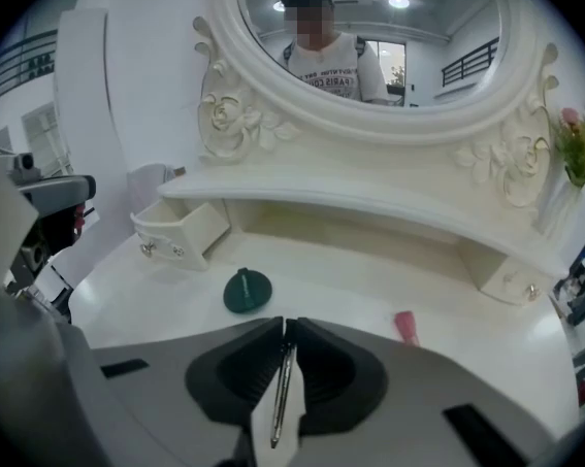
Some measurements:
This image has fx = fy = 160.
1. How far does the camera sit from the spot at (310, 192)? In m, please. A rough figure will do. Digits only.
0.16
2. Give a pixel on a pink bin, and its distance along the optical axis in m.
not in the image
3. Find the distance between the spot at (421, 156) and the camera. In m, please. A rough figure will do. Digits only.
0.17
